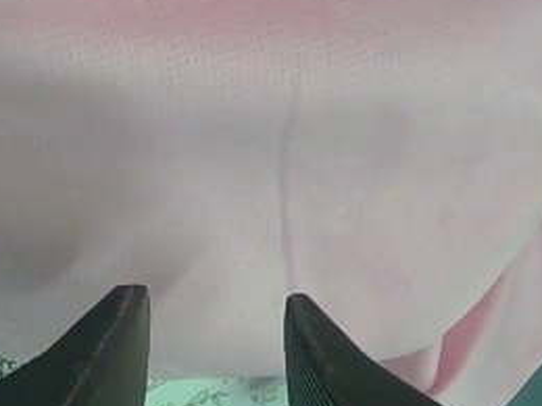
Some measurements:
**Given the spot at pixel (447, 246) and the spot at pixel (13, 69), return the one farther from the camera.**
The spot at pixel (447, 246)

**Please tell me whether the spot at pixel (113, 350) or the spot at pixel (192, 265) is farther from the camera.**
The spot at pixel (192, 265)

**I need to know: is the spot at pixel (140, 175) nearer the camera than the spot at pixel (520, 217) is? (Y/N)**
Y

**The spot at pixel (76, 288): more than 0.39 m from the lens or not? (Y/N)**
N

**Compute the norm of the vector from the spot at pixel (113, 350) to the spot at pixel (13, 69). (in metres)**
0.050 m

